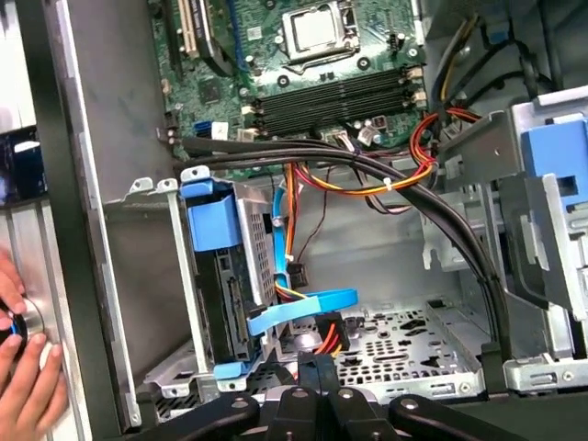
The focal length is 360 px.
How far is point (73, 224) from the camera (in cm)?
20.3
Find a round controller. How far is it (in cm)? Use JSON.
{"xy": [28, 323], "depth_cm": 40.6}
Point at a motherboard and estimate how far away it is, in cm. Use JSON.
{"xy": [254, 69], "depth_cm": 34.5}
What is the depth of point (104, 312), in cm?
20.5
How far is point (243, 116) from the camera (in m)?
0.346
